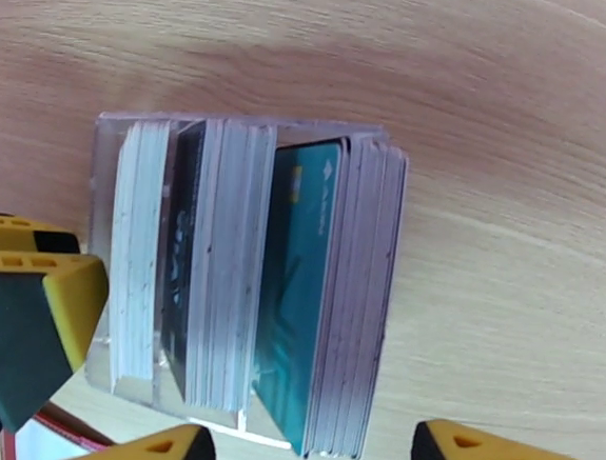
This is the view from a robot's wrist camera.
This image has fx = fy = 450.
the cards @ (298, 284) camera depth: 11.9 centimeters
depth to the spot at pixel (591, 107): 17.4 centimeters
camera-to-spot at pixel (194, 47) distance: 18.1 centimeters
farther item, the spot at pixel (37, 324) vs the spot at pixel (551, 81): the spot at pixel (551, 81)
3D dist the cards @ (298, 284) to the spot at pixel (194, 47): 12.4 centimeters
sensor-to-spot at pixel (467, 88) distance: 17.7 centimeters
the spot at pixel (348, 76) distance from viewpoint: 18.0 centimeters
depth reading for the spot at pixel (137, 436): 19.8 centimeters
